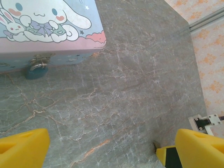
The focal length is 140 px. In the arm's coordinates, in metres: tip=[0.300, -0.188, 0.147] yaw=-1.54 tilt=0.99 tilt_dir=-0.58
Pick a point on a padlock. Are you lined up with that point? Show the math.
Padlock: at (36, 71)
Spot straight below the gripper: (50, 131)
Gap right in the picture ≈ -0.035 m
Gap up in the picture ≈ 0.073 m
Picture right, in the arm's axes = (cos(yaw), sin(yaw)) = (cos(-1.54), sin(-1.54)) = (0.031, -1.000)
Picture up, in the arm's axes = (-sin(yaw), cos(yaw)) = (1.000, 0.031)
Move = gap right × picture right + gap up × picture up = -0.035 × (0.031, -1.000) + 0.073 × (1.000, 0.031) = (0.072, 0.037) m
New position = tip + move = (0.300, -0.188) + (0.072, 0.037) = (0.372, -0.151) m
Distance to move = √(0.072² + 0.037²) = 0.081 m
Lined up (within 0.02 m)? 0.081 ≥ 0.02, so no
